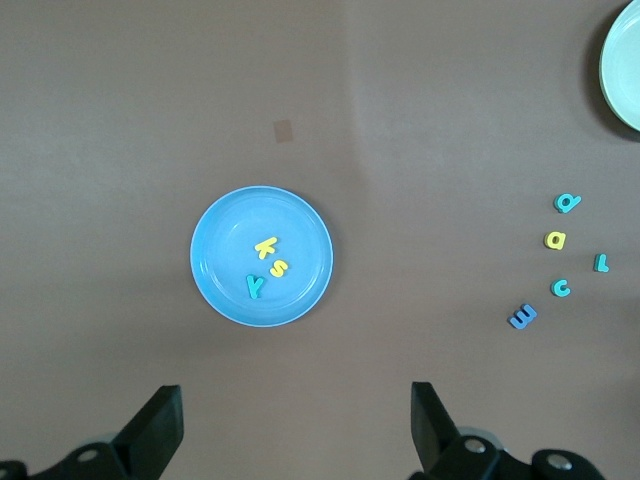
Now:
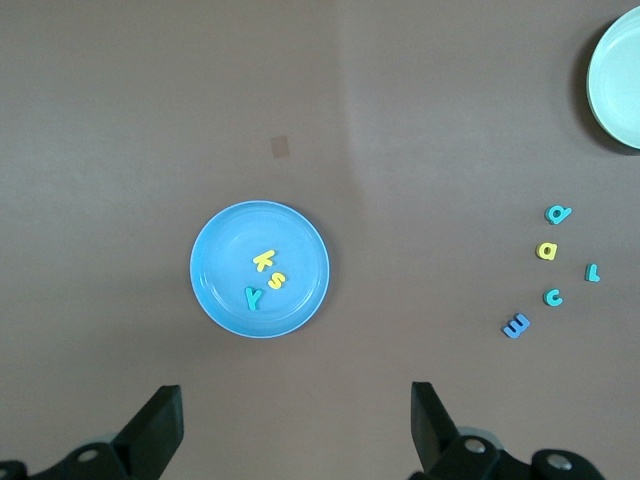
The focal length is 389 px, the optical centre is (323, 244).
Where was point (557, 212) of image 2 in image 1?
[566, 200]
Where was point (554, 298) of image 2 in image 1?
[562, 288]
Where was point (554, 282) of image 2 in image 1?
[562, 272]
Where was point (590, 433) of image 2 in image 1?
[596, 426]
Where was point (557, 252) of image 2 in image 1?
[565, 241]
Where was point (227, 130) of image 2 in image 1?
[229, 113]
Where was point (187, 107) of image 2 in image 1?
[188, 89]
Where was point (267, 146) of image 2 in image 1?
[270, 130]
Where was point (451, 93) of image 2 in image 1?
[459, 77]
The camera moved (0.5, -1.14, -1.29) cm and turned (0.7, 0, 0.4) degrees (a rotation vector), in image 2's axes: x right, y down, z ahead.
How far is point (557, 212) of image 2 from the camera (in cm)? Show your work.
In image 1: (566, 200)
Lens distortion: small
With the camera's turn undone = (566, 200) rotated by (-0.7, 0, -0.4) degrees = (565, 203)
Shift in y = 203 - 212 = -9 px, too small to triangulate
Depth: about 56.4 cm
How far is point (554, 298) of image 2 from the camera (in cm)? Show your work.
In image 1: (562, 288)
Lens distortion: small
With the camera's turn undone = (562, 288) rotated by (-0.7, 0, -0.4) degrees = (563, 291)
Shift in x = 563 - 554 = 9 px, too small to triangulate
Depth: about 57.7 cm
